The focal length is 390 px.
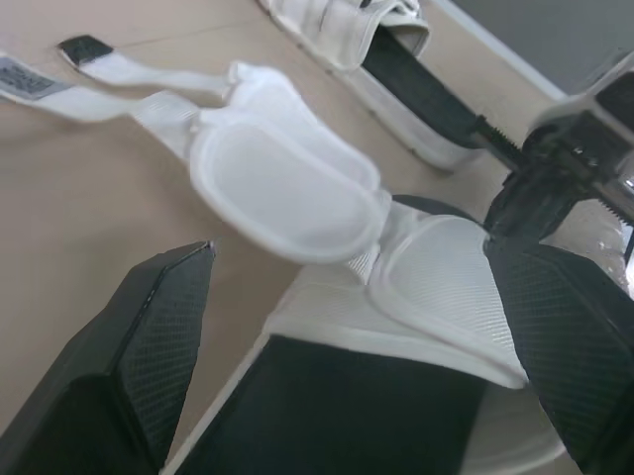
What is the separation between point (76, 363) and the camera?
5.6 centimetres

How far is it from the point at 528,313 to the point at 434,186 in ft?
0.77

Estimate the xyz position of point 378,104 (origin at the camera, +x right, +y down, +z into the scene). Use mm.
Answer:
(45, -101, 304)

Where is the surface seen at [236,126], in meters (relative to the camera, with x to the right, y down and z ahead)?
(-0.031, -0.040, 0.144)

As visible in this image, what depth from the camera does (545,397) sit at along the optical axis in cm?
7.7

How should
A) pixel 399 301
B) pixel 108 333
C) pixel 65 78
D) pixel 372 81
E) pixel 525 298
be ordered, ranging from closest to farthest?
pixel 108 333
pixel 525 298
pixel 399 301
pixel 65 78
pixel 372 81

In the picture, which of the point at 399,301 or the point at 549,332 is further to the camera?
the point at 399,301

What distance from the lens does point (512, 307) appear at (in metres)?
0.09

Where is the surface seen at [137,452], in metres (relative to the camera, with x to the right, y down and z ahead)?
(-0.030, 0.035, 0.062)

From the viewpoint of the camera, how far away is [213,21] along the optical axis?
302 millimetres

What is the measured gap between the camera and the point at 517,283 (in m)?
0.09

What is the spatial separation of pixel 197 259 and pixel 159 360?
27 mm

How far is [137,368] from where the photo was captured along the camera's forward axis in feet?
0.20

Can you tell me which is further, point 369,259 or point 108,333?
point 369,259

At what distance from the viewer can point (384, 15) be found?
311mm

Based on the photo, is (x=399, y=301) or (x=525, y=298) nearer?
(x=525, y=298)

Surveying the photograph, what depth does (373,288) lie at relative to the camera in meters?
0.12

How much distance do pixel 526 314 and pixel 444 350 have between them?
0.03 m

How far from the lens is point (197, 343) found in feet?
0.29

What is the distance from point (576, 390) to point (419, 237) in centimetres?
7.6

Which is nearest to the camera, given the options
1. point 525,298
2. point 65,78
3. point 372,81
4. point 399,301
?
point 525,298

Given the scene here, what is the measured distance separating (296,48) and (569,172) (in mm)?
236
